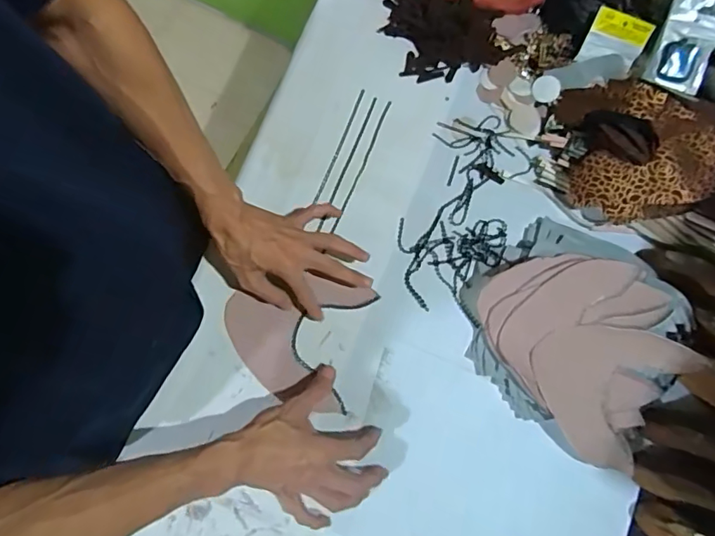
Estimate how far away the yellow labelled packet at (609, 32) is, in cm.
64.2
